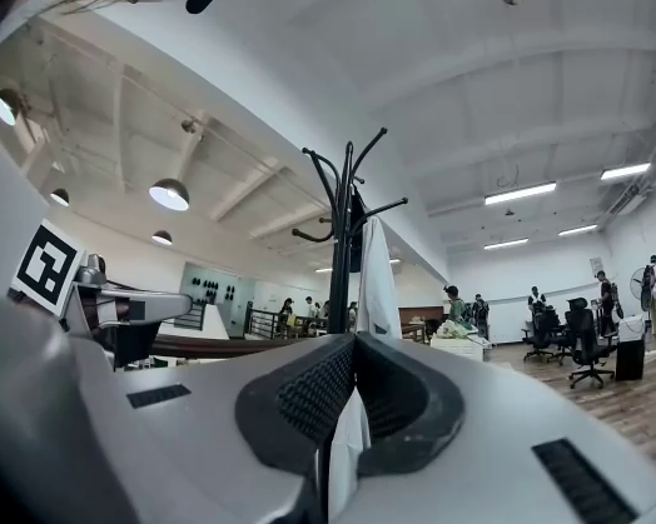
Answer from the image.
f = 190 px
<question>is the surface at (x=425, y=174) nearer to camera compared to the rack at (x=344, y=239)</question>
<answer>no</answer>
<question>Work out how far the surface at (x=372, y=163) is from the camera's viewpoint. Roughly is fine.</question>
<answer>2.0 m</answer>
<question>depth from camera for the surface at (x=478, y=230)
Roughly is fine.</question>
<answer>4.1 m</answer>
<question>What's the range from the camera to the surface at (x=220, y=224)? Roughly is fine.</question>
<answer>5.9 m</answer>
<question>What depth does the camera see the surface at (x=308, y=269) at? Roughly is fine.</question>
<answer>6.7 m</answer>
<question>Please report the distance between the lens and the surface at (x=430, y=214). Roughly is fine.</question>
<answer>3.8 m</answer>
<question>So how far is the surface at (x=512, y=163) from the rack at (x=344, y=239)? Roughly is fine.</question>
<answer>3.9 m</answer>
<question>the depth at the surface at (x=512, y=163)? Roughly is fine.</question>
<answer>2.1 m</answer>
